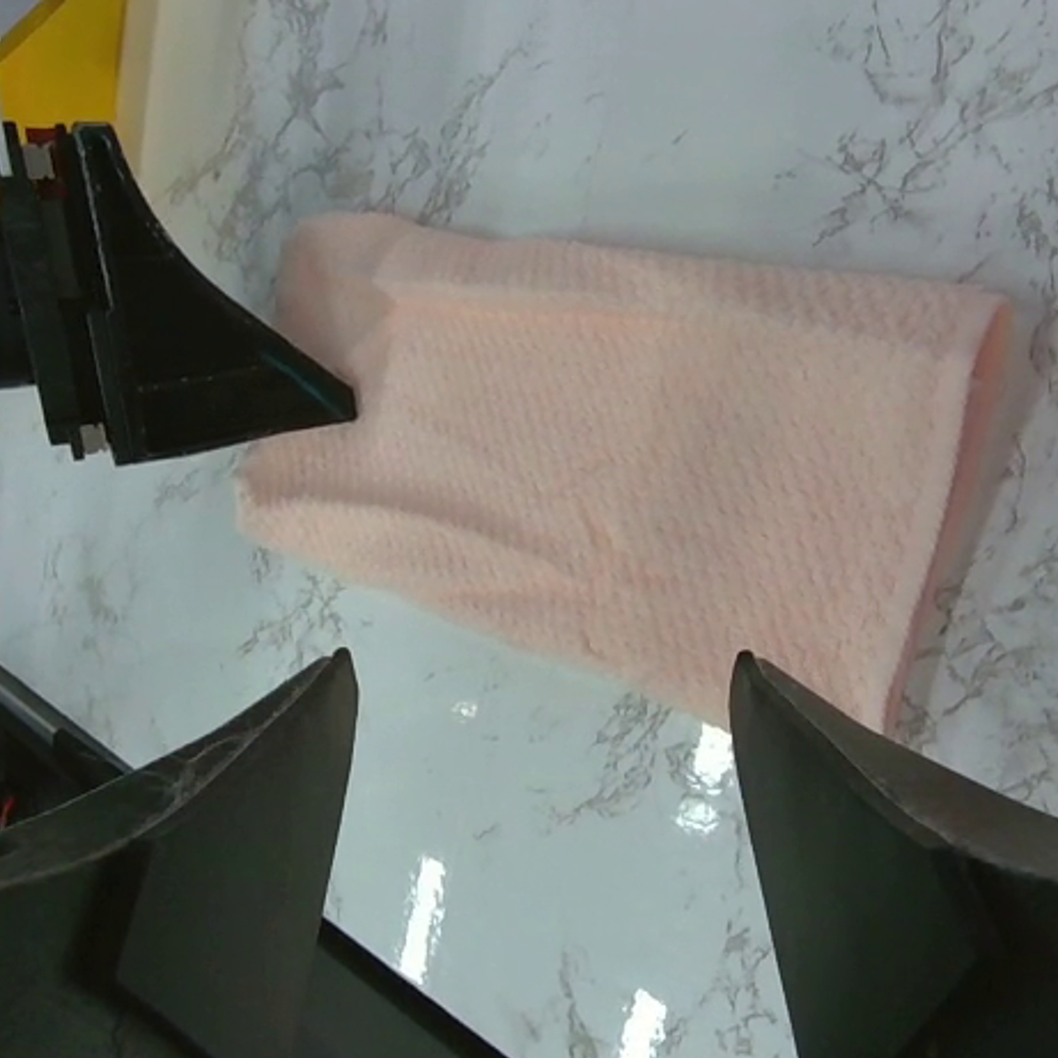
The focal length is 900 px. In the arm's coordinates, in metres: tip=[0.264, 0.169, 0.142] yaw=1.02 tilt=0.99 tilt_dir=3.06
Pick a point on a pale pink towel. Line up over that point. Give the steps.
Pale pink towel: at (643, 464)
Where the gripper would land: (794, 616)
Error right in the image ≈ -0.047 m
Error up in the image ≈ 0.045 m
Image right, in the arm's axes = (cos(yaw), sin(yaw)) = (cos(1.02), sin(1.02)) = (0.523, 0.852)
Image up, in the arm's axes = (-sin(yaw), cos(yaw)) = (-0.852, 0.523)
Move = error right × image right + error up × image up = -0.047 × (0.523, 0.852) + 0.045 × (-0.852, 0.523) = (-0.063, -0.017) m
New position = tip + move = (0.264, 0.169) + (-0.063, -0.017) = (0.201, 0.152) m
Distance to move = √((-0.063)² + (-0.017)²) = 0.065 m
Lined up already (within 0.02 m)? 0.065 ≥ 0.02, so no
